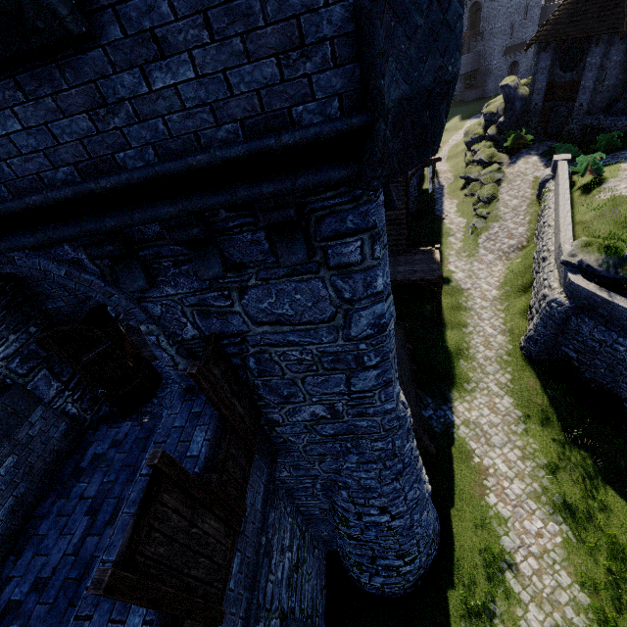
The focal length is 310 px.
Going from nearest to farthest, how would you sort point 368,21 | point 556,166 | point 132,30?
point 368,21, point 132,30, point 556,166

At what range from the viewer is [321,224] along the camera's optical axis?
3352 millimetres

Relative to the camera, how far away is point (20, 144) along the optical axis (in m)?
2.53

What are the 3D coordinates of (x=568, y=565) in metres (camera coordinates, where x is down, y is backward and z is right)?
(8.50, -10.56, 8.60)

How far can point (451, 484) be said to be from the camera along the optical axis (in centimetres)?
1312

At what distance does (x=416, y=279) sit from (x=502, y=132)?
23.9 metres

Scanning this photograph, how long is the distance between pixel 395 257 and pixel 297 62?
19158mm

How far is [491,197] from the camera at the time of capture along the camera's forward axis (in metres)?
26.3

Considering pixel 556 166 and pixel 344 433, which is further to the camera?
pixel 556 166

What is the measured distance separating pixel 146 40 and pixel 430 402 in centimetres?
1678

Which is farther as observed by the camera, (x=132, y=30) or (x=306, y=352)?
(x=306, y=352)

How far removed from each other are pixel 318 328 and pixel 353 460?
395cm

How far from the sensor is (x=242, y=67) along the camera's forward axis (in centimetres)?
212

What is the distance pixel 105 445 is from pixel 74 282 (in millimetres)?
3803

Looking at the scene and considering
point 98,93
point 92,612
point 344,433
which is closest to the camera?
point 98,93

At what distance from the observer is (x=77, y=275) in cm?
389

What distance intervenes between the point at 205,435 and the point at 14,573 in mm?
3613

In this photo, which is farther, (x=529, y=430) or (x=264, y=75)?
(x=529, y=430)

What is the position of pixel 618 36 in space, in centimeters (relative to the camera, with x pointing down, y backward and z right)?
(-1978, -2241, 2181)

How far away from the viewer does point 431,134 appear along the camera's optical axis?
2.67 m

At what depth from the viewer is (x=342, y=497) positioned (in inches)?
313

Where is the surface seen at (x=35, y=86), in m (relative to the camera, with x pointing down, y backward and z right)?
(-1.64, -2.27, -2.01)

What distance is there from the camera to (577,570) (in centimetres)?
1043
